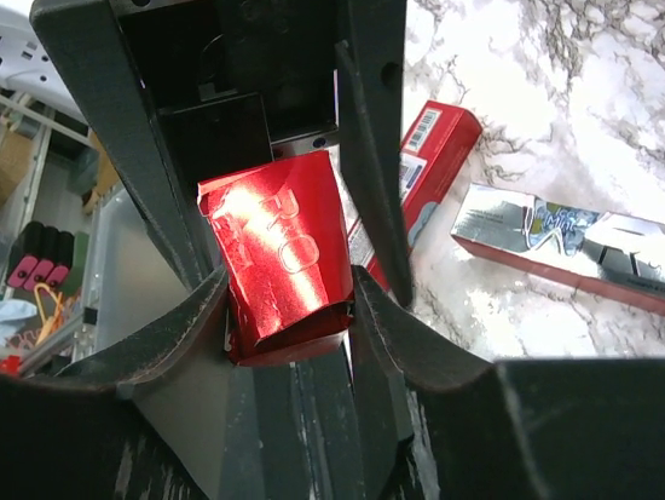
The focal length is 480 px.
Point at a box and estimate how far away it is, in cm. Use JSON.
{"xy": [632, 260], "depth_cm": 28.8}
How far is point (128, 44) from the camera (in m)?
0.14
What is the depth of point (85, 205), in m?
2.72
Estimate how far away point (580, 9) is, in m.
0.42
